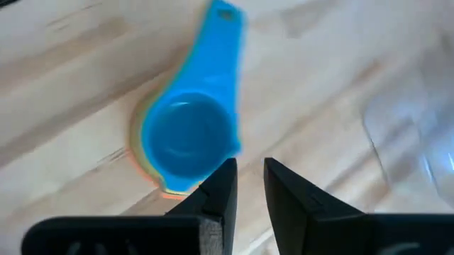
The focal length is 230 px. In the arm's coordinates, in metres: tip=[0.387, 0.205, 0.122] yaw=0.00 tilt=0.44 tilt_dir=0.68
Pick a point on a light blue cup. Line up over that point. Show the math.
Light blue cup: at (189, 142)
Going straight down, the gripper lands at: (216, 146)
Offset right in the picture ≈ -0.019 m
Offset up in the picture ≈ 0.004 m
Picture right, in the arm's axes = (cos(yaw), sin(yaw)) = (cos(0.00), sin(0.00)) = (1.000, 0.000)
Picture up, in the arm's axes = (-sin(yaw), cos(yaw)) = (0.000, 1.000)
Move = offset right × picture right + offset up × picture up = -0.019 × (1.000, 0.000) + 0.004 × (0.000, 1.000) = (-0.019, 0.004) m
Goal = tip + move = (0.387, 0.205) + (-0.019, 0.004) = (0.368, 0.209) m
Length of the move = √((-0.019)² + 0.004²) = 0.019 m
Already lined up (within 0.02 m)? 0.019 < 0.02, so yes
